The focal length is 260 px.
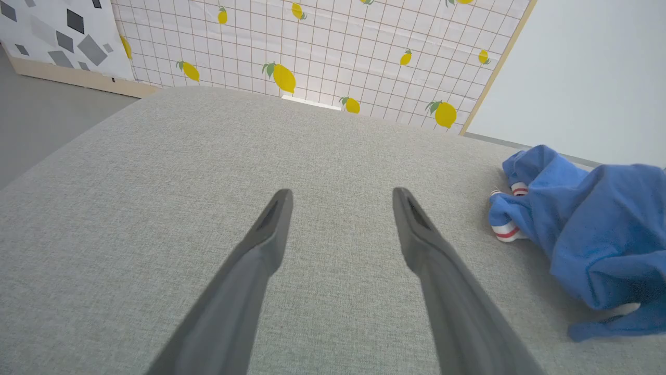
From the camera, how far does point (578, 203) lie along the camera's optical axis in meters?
0.188

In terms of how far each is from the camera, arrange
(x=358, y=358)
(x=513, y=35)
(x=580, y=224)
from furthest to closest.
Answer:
(x=513, y=35) > (x=580, y=224) > (x=358, y=358)

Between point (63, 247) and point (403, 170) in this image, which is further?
point (403, 170)

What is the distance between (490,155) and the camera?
392mm

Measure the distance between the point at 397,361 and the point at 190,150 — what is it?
0.876 feet

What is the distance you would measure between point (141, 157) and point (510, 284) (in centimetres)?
36.5

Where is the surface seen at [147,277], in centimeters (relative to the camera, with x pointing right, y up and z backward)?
(-12.5, -6.7, -16.6)

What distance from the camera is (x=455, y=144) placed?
399mm

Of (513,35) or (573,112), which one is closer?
(513,35)

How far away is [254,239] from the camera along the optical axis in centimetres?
7.9

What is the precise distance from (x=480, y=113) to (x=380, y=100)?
1.604 ft

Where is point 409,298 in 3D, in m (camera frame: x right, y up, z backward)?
(0.057, -0.090, -0.188)

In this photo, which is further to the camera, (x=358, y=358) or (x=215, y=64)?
(x=215, y=64)

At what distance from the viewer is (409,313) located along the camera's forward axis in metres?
0.180

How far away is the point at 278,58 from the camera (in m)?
0.840

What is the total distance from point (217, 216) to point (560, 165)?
0.311 metres

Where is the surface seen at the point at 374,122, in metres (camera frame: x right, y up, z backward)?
(0.068, 0.091, -0.415)

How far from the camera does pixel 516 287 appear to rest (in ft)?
0.688

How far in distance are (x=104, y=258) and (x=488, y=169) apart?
0.422 m

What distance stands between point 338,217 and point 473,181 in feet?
0.634

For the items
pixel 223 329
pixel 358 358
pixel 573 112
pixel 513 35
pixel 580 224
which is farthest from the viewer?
pixel 573 112

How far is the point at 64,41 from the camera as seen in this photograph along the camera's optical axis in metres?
0.856

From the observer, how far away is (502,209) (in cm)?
22.6
